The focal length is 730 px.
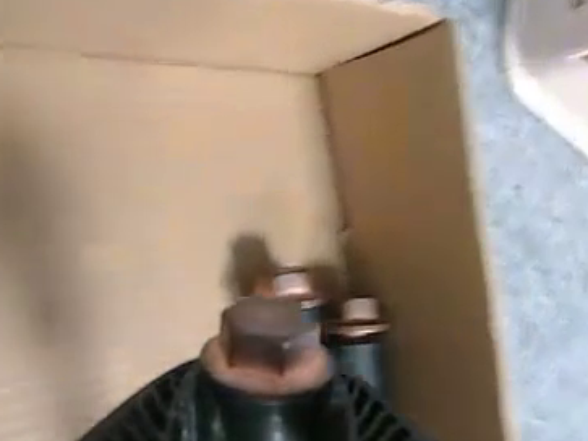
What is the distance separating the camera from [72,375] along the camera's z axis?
171 millimetres

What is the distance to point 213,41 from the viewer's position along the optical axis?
0.613ft

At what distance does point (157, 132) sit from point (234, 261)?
0.041 m

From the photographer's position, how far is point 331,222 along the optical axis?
0.749 ft

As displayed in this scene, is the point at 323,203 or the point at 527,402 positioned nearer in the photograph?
the point at 323,203

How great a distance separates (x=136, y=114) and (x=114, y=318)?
53 millimetres

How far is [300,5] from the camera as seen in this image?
17.1 cm

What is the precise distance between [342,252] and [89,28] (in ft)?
0.332

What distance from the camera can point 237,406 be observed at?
0.355 ft

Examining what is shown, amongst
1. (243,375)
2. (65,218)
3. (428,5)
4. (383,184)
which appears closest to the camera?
(243,375)

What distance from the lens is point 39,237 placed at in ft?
0.562

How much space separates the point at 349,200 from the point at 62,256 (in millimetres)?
89

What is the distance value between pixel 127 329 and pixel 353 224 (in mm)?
78

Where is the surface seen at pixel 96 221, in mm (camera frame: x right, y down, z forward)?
(-49, 0, 180)

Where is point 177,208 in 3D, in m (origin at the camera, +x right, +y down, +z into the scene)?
(-0.031, -0.003, 0.196)

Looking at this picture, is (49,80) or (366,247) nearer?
(49,80)

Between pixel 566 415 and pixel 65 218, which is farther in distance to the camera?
pixel 566 415

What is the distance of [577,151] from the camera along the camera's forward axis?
1.077 feet

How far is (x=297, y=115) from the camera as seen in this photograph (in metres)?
0.226

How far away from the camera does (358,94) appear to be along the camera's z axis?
0.217m

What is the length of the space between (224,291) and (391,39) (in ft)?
0.276

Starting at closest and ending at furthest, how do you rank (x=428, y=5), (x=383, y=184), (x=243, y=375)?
(x=243, y=375), (x=383, y=184), (x=428, y=5)

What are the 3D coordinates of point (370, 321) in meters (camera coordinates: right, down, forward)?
(0.022, 0.030, 0.211)
